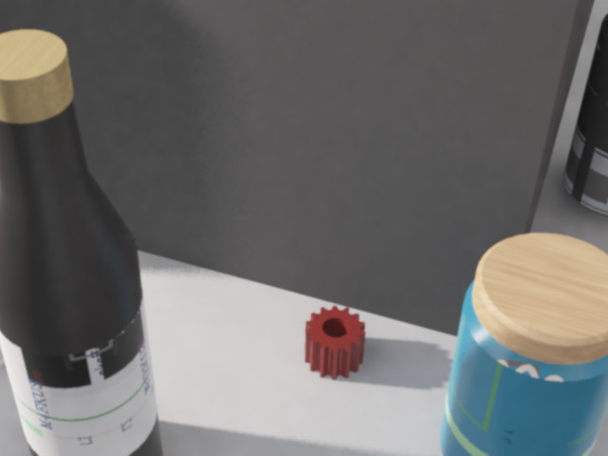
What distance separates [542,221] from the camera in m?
0.620

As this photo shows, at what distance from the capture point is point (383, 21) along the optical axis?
1.437ft

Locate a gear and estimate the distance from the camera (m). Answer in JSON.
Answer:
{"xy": [334, 342], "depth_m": 0.513}

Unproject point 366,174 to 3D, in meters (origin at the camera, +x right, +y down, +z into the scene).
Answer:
(0.031, -0.026, 0.497)

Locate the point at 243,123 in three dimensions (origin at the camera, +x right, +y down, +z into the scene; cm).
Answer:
(-3.0, -5.2, 50.3)

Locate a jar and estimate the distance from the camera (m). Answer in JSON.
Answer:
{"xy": [537, 350], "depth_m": 0.398}

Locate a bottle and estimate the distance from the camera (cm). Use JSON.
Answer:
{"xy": [61, 266], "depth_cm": 36.2}

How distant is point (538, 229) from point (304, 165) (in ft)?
0.594

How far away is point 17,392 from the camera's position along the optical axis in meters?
0.415

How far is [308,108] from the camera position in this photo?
48.3cm

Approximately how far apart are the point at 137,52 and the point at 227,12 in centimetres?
5.9

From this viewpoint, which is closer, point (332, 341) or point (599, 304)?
point (599, 304)

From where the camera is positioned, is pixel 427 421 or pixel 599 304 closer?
pixel 599 304

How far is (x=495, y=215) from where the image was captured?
48.6cm

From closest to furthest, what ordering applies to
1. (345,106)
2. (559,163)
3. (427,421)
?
(345,106) < (427,421) < (559,163)

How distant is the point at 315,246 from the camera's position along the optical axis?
1.775ft

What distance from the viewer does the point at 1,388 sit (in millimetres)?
516

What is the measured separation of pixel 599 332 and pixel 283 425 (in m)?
0.175

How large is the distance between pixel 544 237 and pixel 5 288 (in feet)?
0.736

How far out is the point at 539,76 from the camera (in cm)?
43.0
